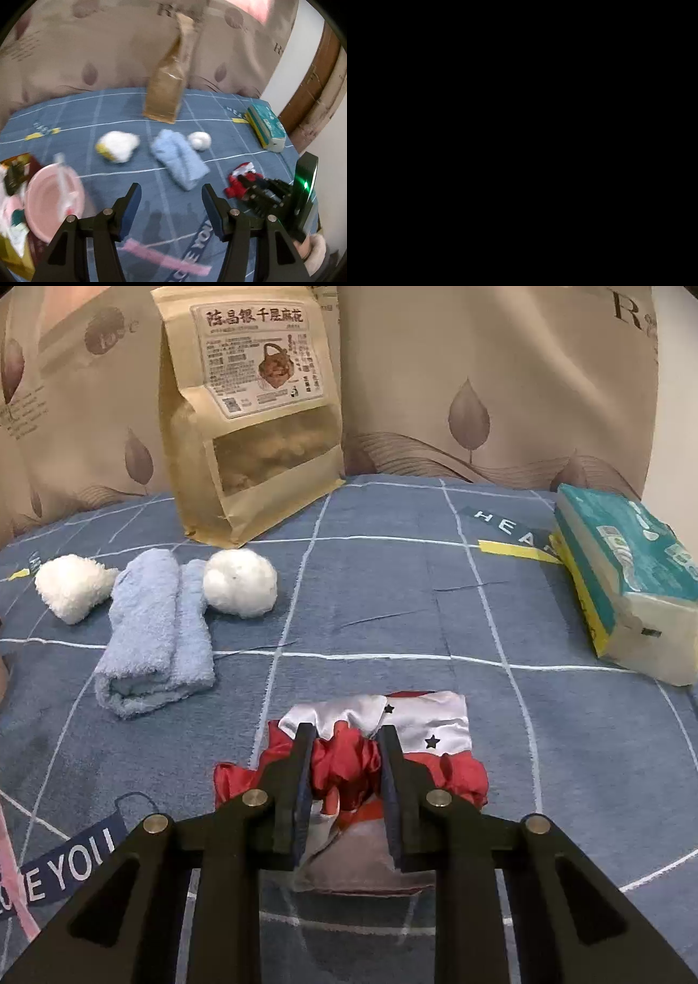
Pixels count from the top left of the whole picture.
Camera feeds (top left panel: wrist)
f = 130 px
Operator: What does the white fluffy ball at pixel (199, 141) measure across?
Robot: 4.6 centimetres.
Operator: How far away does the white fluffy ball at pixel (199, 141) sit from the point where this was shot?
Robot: 25.1 centimetres.
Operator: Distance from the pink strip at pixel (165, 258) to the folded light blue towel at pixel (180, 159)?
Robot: 16.3 centimetres.
